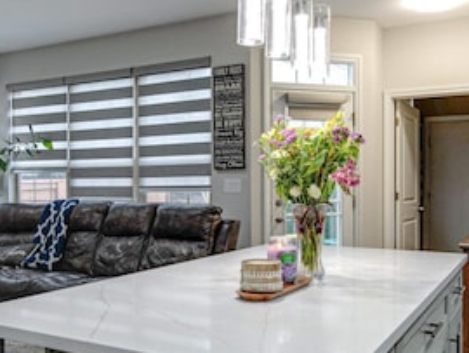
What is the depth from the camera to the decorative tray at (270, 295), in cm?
171.3
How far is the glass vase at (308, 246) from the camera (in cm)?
205.8
